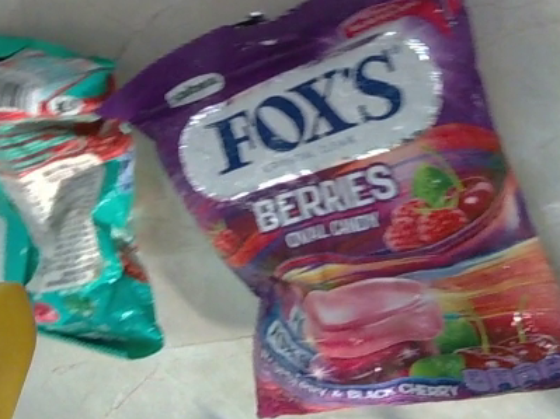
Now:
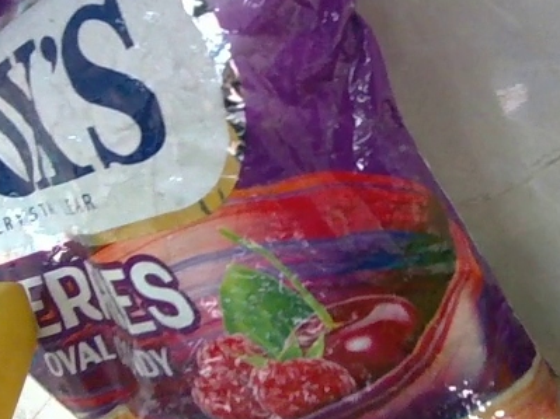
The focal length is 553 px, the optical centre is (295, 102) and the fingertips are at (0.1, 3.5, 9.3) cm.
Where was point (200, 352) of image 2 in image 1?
[395, 211]
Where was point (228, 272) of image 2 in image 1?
[420, 166]
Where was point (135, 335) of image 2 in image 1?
[360, 207]
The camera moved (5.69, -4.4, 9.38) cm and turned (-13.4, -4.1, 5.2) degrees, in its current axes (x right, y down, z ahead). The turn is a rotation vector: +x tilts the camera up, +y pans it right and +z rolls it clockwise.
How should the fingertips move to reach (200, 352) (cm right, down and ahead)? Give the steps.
In image 1: (395, 211)
Lens distortion: small
Without the rotation = (395, 211) rotated by (13.4, 4.1, -5.2) degrees = (438, 70)
Shift in y = 70 − 352 = -282 px
Pixels from centre = 70 − 102 = -32 px
Depth = (focal length × move down − pixels from centre × move ahead) ÷ shift = (553 × (-4.4) − (-32) × 9.38) ÷ (-282) = (-2433.2 − (-300.16)) ÷ (-282) = -2133.04 ÷ (-282) = 7.6 cm
Right of the camera = (x − centre x) × depth ÷ focal length = (200 − 295) × 7.6 ÷ 553 = -1.3 cm
Down from the camera = (y − centre y) × depth ÷ focal length = (352 − 102) × 7.6 ÷ 553 = 3.4 cm
From the fingertips = (right, down, depth) − fingertips = (-1.3, 3.4, 7.6) − (0.1, 3.5, 9.3) = (-1.4, -0.1, -1.7) cm
If I closed now, would that point be between the fingertips? yes
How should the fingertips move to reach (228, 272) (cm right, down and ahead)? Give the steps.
In image 1: (420, 166)
Lens distortion: small
Without the rotation = (420, 166) rotated by (13.4, 4.1, -5.2) degrees = (462, 22)
Shift in y = 22 − 272 = -250 px
Pixels from centre = 22 − 102 = -80 px
Depth = (focal length × move down − pixels from centre × move ahead) ÷ shift = (553 × (-4.4) − (-80) × 9.38) ÷ (-250) = (-2433.2 − (-750.4)) ÷ (-250) = -1682.8 ÷ (-250) = 6.7 cm
Right of the camera = (x − centre x) × depth ÷ focal length = (228 − 295) × 6.7 ÷ 553 = -0.8 cm
Down from the camera = (y − centre y) × depth ÷ focal length = (272 − 102) × 6.7 ÷ 553 = 2.1 cm
From the fingertips = (right, down, depth) − fingertips = (-0.8, 2.1, 6.7) − (0.1, 3.5, 9.3) = (-0.9, -1.4, -2.6) cm
If I closed now, would that point be between the fingertips? no
